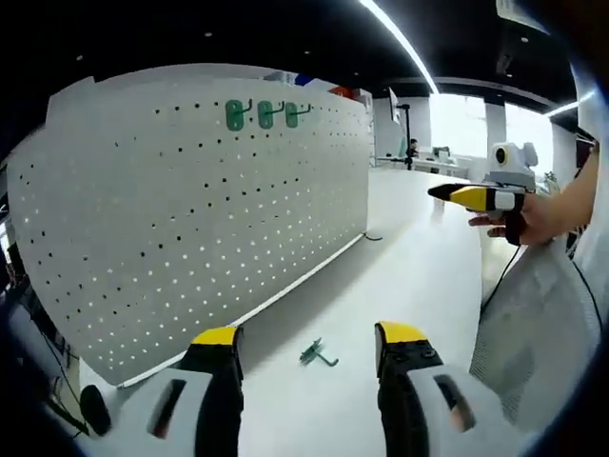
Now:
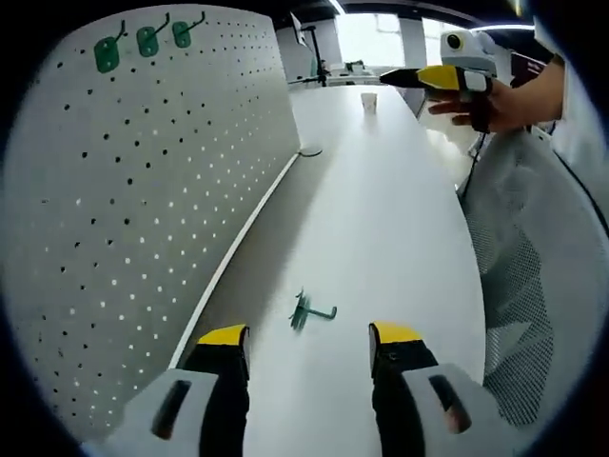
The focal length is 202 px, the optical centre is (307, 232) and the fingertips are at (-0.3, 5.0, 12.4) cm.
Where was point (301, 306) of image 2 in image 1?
[314, 349]
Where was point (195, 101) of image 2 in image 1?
[293, 172]
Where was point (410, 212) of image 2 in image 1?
[432, 308]
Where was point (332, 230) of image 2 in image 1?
[363, 305]
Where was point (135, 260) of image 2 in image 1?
[198, 274]
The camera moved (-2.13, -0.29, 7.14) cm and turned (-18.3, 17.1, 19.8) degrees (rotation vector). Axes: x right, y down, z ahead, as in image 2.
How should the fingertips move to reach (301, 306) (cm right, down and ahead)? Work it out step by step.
Match in image 1: (314, 349)
Lens distortion: too large to triangulate
Estimated depth ≈ 20.9 cm
Right of the camera ≈ -0.6 cm
Down from the camera ≈ 8.0 cm
Offset = (right, down, depth) - fingertips = (-0.6, 8.0, 20.9) - (-0.3, 5.0, 12.4) = (-0.3, 3.0, 8.5) cm
Between the fingers? no
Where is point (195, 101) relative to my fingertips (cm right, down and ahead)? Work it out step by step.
Match in image 1: (293, 172)
Lens distortion: too large to triangulate
Estimated depth ≈ 17.4 cm
Right of the camera ≈ -13.3 cm
Down from the camera ≈ -15.6 cm
Offset = (right, down, depth) - fingertips = (-13.3, -15.6, 17.4) - (-0.3, 5.0, 12.4) = (-13.0, -20.6, 5.0) cm
Between the fingers? no
